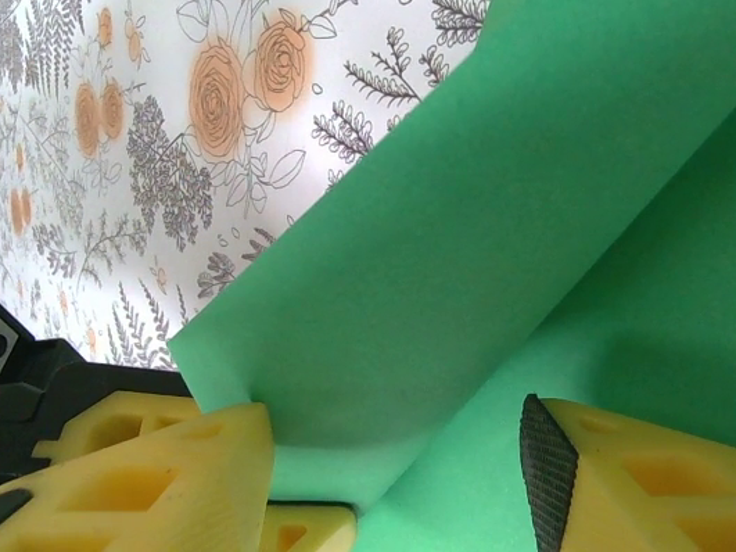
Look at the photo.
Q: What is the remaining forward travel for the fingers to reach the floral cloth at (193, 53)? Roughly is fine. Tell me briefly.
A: 5 in.
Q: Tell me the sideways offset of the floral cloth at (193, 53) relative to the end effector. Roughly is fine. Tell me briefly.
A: From here, 3 in left.
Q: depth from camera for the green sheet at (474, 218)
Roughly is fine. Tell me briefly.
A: The green sheet at (474, 218) sits about 3 in away.
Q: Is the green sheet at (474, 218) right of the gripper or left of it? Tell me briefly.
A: Should be right.
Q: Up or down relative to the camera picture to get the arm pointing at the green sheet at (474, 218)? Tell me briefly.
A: Up, in the camera frame.
